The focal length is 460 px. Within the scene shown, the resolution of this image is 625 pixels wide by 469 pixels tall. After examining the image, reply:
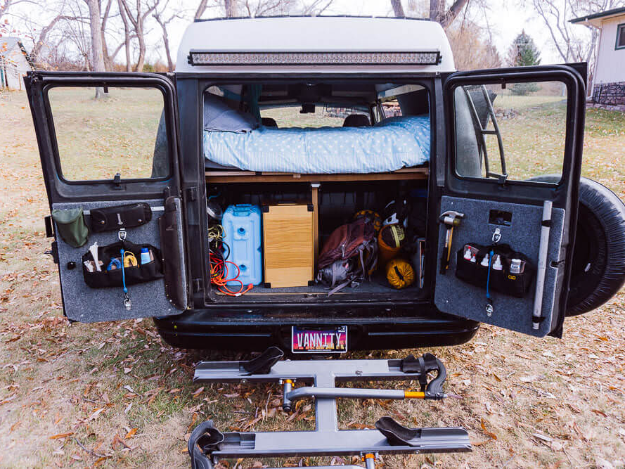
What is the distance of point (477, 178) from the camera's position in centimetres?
272

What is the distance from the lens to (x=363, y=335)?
2854 millimetres

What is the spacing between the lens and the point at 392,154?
322 centimetres

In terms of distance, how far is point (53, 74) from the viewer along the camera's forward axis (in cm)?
244

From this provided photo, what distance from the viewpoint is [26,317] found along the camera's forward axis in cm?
446

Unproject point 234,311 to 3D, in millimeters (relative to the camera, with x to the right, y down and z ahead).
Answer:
(-494, 485, 2917)

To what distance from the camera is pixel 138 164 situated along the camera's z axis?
339 cm

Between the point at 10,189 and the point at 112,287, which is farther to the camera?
the point at 10,189

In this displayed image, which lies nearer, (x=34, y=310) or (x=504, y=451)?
(x=504, y=451)

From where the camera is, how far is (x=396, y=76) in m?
2.83

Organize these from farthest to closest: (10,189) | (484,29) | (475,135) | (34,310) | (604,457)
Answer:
(484,29)
(10,189)
(34,310)
(475,135)
(604,457)

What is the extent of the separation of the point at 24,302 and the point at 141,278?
2.88 metres

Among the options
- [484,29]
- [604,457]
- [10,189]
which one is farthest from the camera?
[484,29]

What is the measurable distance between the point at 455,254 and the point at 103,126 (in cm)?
1381

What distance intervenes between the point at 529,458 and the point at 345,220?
2.42 m

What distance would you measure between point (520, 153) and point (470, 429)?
4.41 m

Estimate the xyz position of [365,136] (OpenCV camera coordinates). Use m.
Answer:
(0.39, -0.71, 3.36)

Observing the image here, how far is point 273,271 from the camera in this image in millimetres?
3531

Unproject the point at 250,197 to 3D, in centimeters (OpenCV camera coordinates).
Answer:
(-55, -32, 409)

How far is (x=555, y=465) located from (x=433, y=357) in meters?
0.85

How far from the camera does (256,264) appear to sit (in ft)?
11.8

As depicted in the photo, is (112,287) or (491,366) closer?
(112,287)

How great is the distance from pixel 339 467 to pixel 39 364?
9.00 ft
